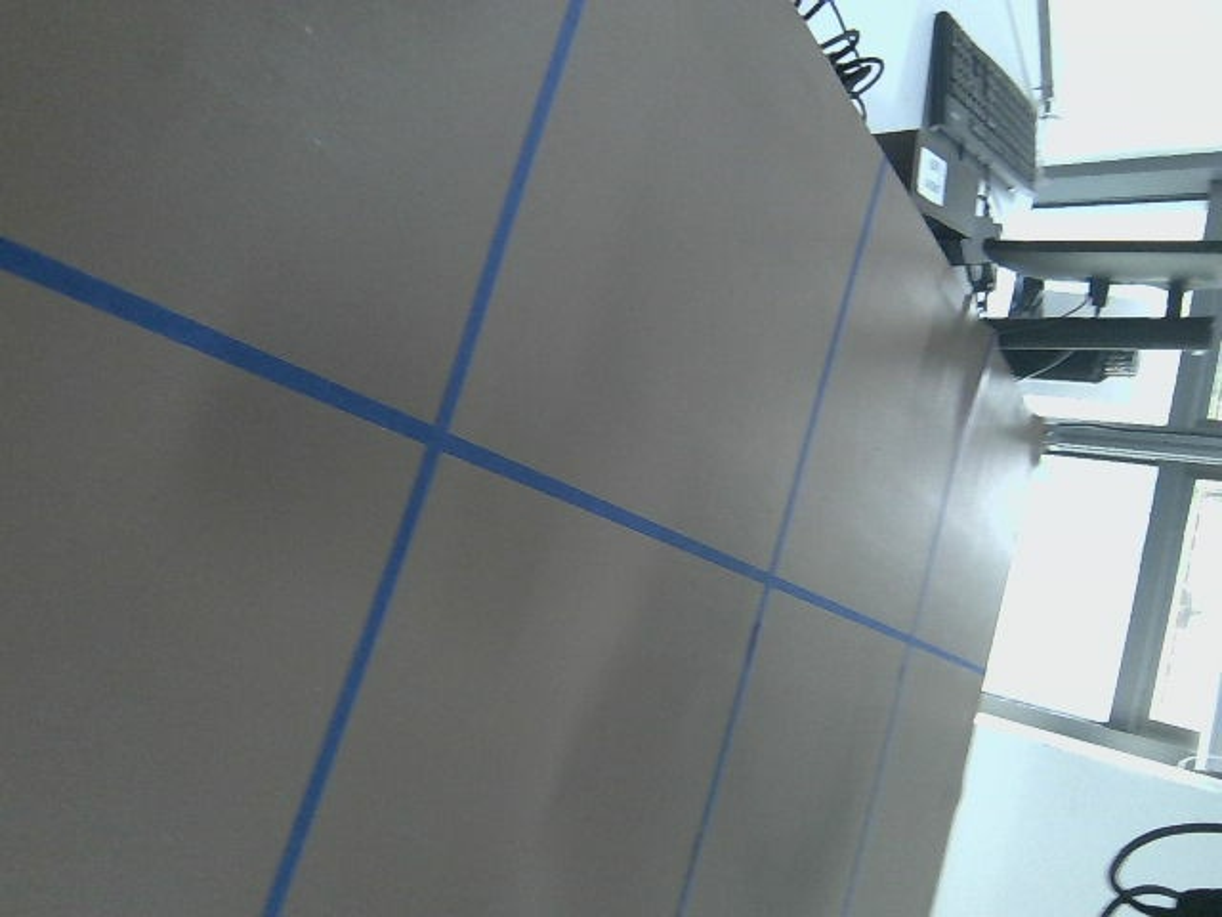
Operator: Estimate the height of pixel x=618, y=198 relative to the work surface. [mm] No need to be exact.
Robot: 0 mm
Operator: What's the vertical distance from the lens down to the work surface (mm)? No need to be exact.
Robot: 342 mm
